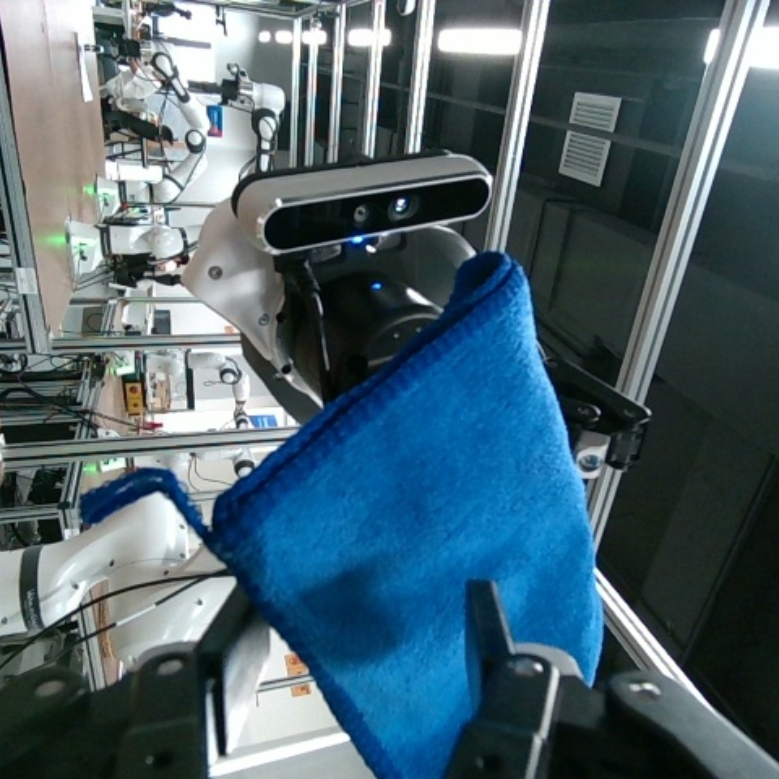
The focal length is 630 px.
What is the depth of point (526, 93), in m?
1.423
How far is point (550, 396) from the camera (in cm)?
17.3
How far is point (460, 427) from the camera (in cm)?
15.9
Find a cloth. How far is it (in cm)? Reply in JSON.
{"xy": [430, 482], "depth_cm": 15.7}
